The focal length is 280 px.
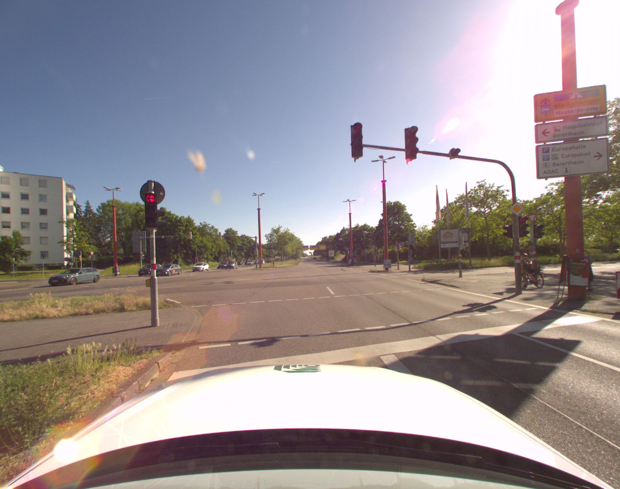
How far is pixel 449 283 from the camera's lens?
1557cm

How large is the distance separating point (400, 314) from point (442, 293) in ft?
18.2

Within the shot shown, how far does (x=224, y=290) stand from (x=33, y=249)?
6178 cm

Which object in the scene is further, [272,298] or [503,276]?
[503,276]

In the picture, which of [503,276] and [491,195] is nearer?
[503,276]

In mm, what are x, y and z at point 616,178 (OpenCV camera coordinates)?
(24039, -5046, 24020)

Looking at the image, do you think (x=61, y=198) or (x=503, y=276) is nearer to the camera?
(x=503, y=276)

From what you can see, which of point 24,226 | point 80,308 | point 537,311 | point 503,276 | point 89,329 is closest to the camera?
point 89,329

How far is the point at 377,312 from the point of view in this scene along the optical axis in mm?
8080

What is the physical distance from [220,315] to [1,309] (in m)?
7.35

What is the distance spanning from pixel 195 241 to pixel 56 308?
5907 cm

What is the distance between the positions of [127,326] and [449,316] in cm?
805

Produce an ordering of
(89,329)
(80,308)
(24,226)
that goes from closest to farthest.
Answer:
(89,329), (80,308), (24,226)

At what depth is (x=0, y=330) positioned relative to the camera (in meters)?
6.45

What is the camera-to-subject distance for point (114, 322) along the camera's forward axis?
6.93 meters

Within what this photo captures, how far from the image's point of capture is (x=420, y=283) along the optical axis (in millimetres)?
16621

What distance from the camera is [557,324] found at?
6.51 m

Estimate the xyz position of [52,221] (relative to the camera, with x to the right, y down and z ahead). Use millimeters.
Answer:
(-51238, -4582, 53354)

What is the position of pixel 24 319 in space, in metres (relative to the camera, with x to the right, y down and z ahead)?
(-8.40, 2.18, 7.73)

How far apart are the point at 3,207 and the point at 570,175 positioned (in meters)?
76.8

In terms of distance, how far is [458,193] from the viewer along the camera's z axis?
40.2 m

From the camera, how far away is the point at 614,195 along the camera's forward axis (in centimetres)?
2980

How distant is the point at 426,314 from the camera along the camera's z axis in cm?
778
